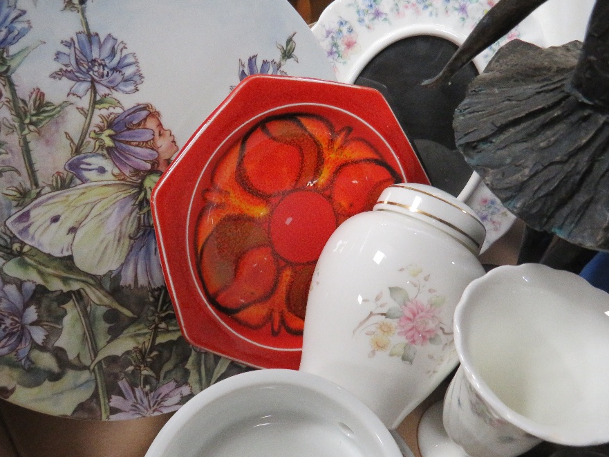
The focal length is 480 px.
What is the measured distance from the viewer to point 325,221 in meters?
0.38

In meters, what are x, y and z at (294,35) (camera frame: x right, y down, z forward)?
(-0.01, -0.16, 0.39)

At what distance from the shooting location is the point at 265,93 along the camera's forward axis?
36 centimetres

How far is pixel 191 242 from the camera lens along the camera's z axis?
352mm

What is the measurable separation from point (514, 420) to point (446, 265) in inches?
4.3

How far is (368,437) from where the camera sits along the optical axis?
0.81ft

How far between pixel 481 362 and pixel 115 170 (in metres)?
0.28

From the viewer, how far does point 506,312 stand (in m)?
0.26

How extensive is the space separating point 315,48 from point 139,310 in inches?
9.9

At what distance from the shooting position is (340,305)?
0.30 meters

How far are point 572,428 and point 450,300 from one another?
101 mm

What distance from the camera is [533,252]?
312mm

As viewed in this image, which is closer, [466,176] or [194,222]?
[194,222]

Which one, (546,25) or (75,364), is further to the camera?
(546,25)

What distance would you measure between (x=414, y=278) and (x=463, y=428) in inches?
3.5

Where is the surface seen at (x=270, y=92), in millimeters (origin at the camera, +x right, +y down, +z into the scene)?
(-25, -100, 357)

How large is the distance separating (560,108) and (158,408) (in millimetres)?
329

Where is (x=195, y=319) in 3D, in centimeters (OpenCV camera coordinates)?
(-8, 7, 35)

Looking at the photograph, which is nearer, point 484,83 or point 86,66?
point 484,83

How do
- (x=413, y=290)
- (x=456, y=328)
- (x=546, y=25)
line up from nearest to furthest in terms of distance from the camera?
(x=456, y=328) < (x=413, y=290) < (x=546, y=25)

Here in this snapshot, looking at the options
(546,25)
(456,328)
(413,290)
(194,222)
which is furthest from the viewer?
(546,25)

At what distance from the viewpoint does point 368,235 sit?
0.30 metres

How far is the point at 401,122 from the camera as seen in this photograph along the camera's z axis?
45 centimetres
